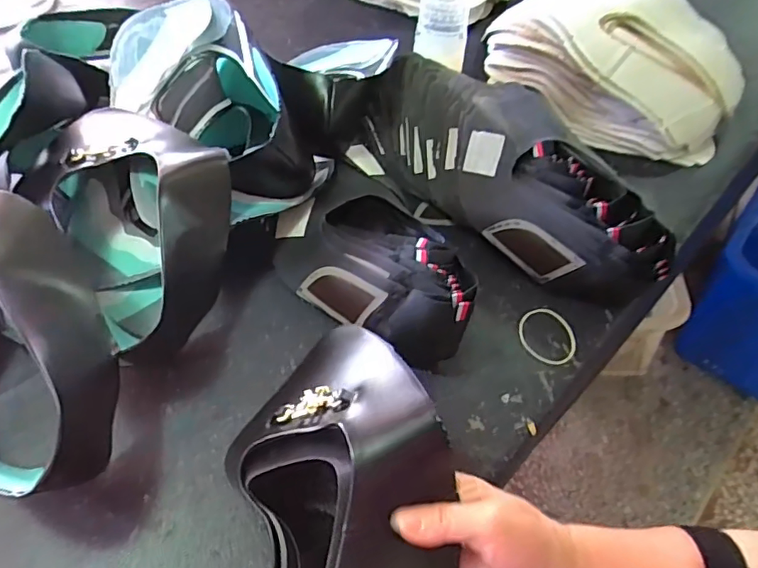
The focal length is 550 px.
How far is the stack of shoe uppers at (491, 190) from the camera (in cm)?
52.9
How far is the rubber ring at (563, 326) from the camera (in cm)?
45.8
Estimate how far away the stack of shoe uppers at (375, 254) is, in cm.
45.8
